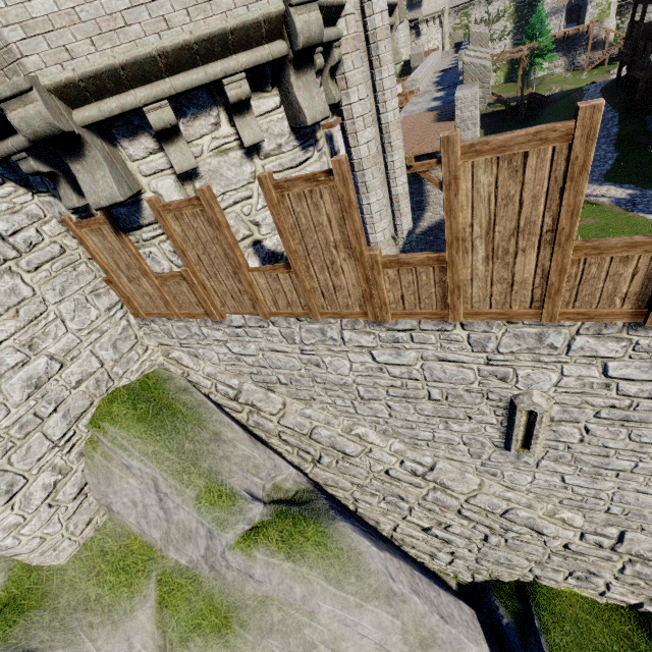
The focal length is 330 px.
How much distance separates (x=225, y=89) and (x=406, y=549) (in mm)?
11313

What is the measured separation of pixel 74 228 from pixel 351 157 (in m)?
5.32

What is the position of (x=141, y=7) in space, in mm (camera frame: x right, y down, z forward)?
(-2006, -3454, 3537)

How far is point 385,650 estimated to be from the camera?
20.9 ft

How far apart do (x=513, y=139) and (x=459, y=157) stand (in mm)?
433

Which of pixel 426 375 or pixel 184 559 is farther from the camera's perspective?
pixel 184 559

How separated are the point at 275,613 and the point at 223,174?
25.4 feet

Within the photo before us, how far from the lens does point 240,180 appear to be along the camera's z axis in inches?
206

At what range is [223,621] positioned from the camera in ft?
19.7

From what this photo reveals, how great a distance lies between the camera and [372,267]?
407 cm

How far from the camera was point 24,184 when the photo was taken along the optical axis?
521 centimetres

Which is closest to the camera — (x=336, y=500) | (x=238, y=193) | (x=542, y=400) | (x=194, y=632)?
(x=542, y=400)

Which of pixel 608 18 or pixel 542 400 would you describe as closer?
pixel 542 400

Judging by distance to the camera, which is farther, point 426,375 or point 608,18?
point 608,18

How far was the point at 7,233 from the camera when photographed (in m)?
5.03

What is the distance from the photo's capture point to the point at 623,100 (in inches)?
1264

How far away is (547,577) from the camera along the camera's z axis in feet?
25.6

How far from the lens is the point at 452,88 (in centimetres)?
2216

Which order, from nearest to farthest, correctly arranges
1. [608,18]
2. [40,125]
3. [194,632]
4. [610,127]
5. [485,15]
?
[40,125], [194,632], [610,127], [608,18], [485,15]

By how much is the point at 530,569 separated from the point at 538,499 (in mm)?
2757

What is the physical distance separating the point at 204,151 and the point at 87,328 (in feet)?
12.9

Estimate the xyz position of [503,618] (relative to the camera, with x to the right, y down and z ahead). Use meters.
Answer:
(4.45, 7.33, 8.16)

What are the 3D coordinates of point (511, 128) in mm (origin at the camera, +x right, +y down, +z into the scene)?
(24630, -26115, 43188)
